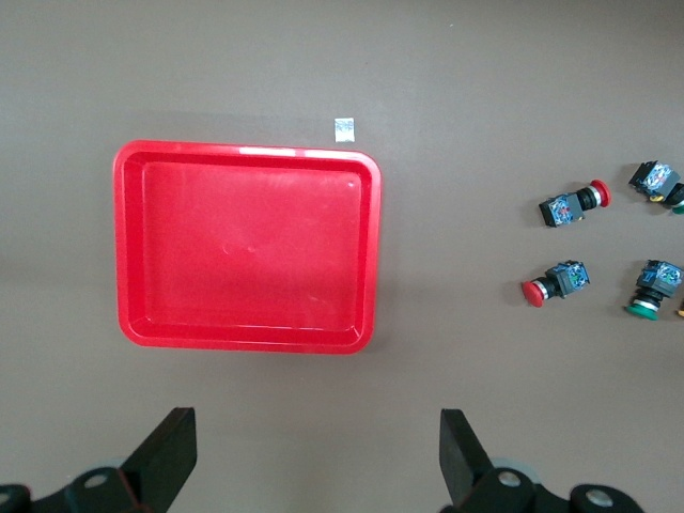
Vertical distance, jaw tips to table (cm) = 40.5
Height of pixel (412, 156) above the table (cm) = 0.0
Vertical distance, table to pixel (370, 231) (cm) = 3.1
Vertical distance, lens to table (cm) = 55.5
